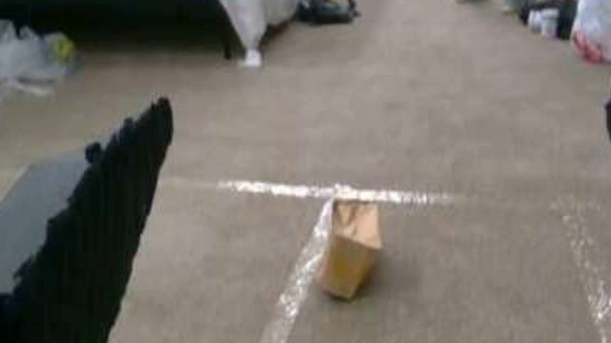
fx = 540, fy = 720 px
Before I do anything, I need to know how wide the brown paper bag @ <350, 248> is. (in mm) 93 mm
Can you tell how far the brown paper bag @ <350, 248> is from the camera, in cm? 91.0 cm
